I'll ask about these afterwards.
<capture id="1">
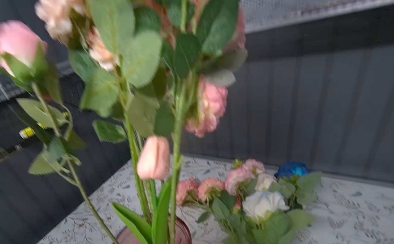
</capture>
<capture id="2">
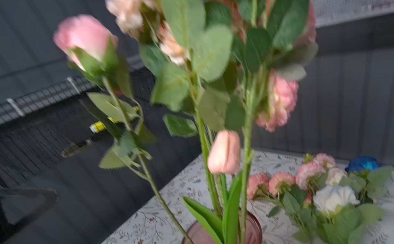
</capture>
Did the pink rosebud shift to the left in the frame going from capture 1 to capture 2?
No.
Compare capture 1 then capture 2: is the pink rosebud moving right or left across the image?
Right.
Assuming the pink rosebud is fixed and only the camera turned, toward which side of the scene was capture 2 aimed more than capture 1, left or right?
Left.
